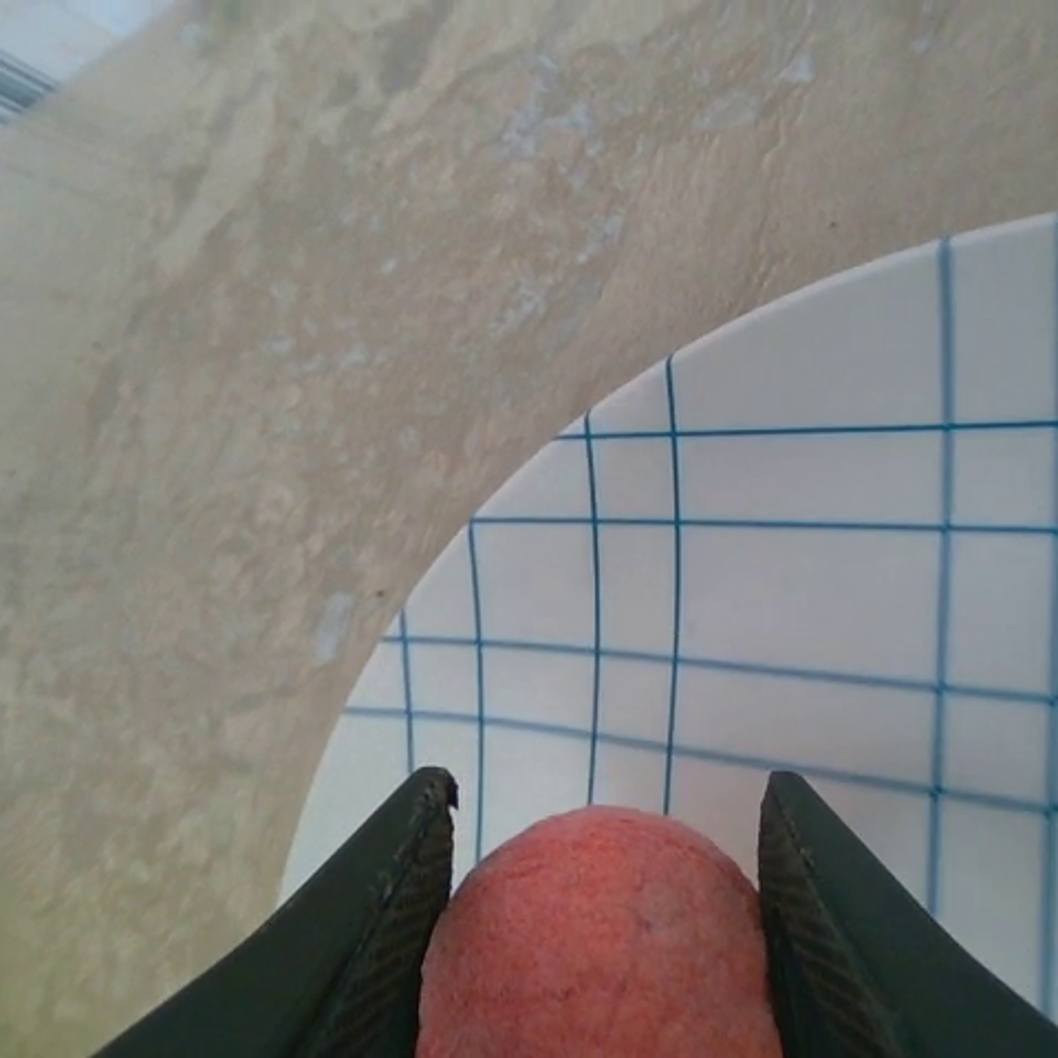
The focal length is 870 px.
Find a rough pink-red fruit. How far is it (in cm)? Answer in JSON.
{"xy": [600, 935], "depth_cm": 7.4}
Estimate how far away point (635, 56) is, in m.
0.14
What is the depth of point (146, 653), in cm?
19.4
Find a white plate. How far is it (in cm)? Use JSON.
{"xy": [940, 541], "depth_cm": 10.6}
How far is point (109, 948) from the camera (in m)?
0.19
